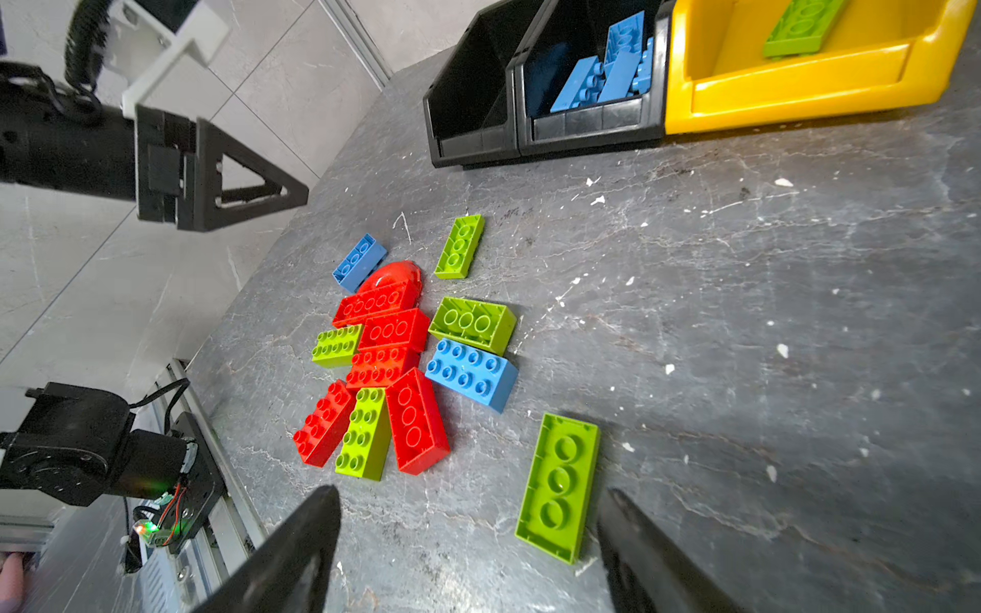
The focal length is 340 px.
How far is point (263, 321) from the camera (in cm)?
51.1
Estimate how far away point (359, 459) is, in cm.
25.4
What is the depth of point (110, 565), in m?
0.40
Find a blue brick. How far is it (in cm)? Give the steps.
Location: (471, 371)
Edge pixels: (462, 393), (483, 350)
Apparent span = √((483 - 462)² + (393 - 350)²) = 48 px
Real span ≈ 3.1 cm
Distance from the camera = focal length × real span / apparent span = 340 × 3.1 / 48 = 22.0 cm
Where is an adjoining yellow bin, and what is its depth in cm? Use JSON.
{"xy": [747, 96], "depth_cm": 20.7}
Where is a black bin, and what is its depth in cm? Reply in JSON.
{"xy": [468, 103], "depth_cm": 41.4}
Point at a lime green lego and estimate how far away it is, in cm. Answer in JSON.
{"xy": [567, 450], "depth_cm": 19.4}
